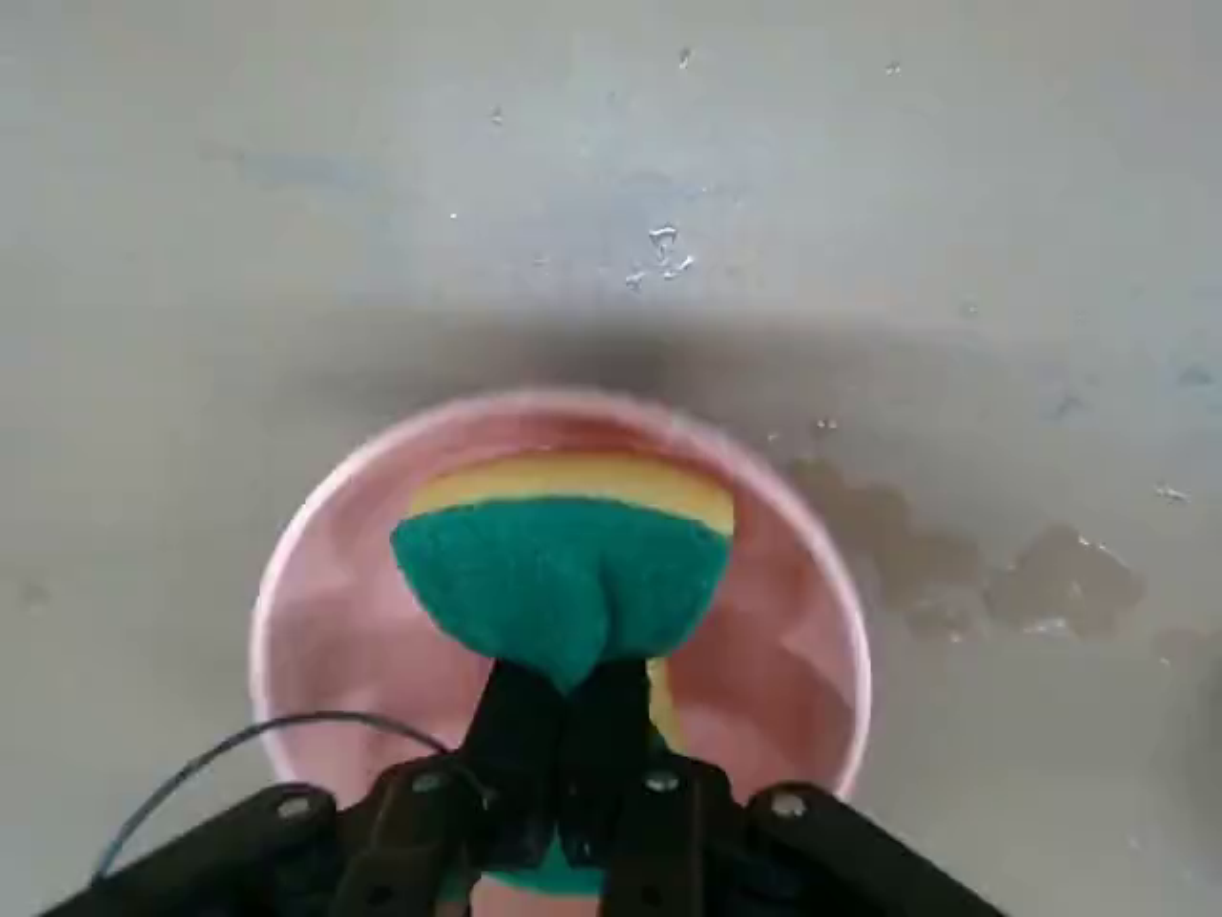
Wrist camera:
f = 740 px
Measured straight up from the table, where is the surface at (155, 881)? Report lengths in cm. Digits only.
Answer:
12.9
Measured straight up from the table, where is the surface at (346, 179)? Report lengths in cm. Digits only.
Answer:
0.0
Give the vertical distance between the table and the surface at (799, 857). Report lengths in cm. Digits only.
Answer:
11.9
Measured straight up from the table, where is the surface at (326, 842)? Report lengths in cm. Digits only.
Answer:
11.7
